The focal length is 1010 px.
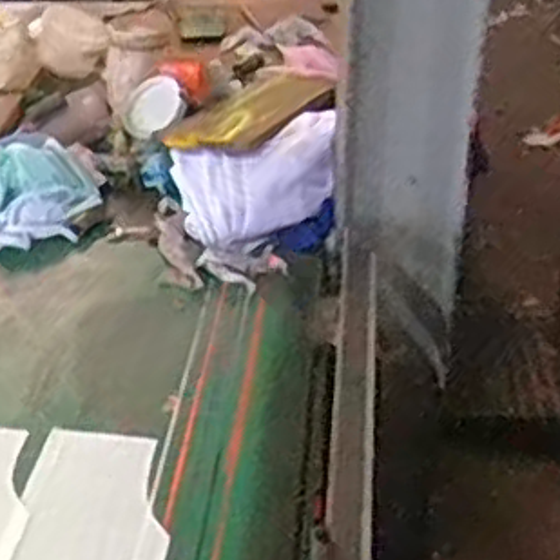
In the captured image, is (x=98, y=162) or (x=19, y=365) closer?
(x=19, y=365)

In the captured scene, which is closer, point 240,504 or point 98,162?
point 240,504

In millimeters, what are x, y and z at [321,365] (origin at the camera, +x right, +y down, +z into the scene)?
(41, 84, 1026)

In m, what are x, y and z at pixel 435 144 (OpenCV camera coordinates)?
(0.187, -0.164, 1.223)

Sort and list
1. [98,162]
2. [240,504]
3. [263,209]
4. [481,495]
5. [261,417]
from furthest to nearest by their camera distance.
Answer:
[481,495] > [98,162] > [263,209] > [261,417] > [240,504]

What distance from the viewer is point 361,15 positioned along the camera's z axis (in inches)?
44.93

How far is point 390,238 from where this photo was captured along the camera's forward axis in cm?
128.8

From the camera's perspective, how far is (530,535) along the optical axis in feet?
6.592

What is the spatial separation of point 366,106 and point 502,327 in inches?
59.14

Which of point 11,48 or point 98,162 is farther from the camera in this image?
point 11,48

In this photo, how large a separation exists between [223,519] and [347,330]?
274mm

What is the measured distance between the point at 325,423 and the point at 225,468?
133 millimetres

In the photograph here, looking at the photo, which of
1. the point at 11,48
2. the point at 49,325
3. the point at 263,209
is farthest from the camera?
the point at 11,48

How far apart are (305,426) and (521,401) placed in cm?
157.5

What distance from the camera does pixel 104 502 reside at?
880 millimetres

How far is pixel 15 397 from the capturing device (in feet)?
3.304

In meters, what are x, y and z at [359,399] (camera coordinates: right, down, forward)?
(0.078, 0.117, 1.018)

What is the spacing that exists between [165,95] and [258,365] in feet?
1.628

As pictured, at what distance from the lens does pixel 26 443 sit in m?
0.944

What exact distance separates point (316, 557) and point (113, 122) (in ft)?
2.674

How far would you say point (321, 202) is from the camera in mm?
1253

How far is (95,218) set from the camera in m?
1.267

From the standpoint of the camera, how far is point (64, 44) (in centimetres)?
163.4
